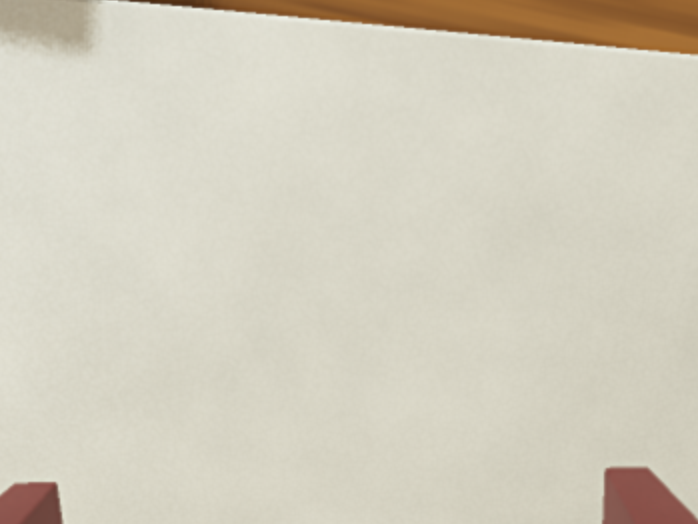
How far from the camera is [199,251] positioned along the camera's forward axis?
6.03 inches

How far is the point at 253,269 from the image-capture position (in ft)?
0.50

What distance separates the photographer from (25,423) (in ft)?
0.53

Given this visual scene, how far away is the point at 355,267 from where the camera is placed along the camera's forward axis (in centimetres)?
15.3

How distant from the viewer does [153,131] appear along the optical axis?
14.9 cm

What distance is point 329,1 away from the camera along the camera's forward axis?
174 millimetres

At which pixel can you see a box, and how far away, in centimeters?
(331,287), 15.4 centimeters
